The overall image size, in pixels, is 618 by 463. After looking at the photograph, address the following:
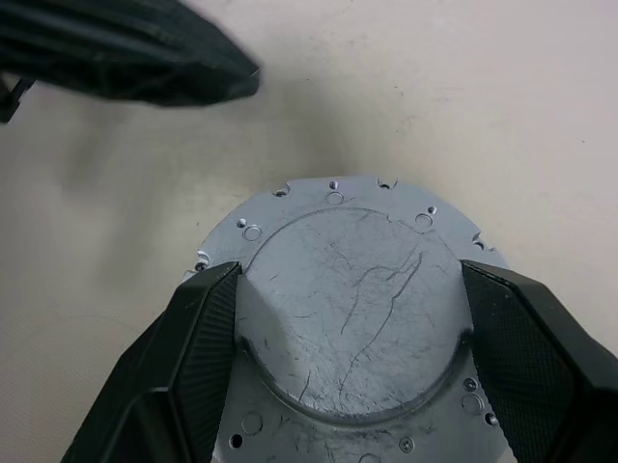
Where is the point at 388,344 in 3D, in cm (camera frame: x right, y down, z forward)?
(1.9, 2.6, 8.8)

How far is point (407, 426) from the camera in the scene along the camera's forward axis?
0.080 m

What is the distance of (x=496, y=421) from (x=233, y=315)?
6.4cm

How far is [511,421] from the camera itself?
2.78 inches

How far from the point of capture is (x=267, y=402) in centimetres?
8.3

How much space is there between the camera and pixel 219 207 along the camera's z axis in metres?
0.151

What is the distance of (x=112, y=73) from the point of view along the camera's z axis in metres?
0.089

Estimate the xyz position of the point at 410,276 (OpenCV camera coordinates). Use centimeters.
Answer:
(2.7, 1.1, 9.6)

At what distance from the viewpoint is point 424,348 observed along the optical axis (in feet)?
0.286

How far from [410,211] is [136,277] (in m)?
0.098

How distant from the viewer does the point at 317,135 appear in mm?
166

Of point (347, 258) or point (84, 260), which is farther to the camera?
point (84, 260)

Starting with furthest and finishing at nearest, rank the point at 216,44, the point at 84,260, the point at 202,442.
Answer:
the point at 84,260 → the point at 216,44 → the point at 202,442

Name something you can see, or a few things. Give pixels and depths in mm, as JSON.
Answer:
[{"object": "lid", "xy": [348, 300], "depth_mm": 93}]

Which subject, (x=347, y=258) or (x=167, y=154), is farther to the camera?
(x=167, y=154)

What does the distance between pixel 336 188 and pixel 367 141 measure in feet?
0.201

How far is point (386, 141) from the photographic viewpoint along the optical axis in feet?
0.535
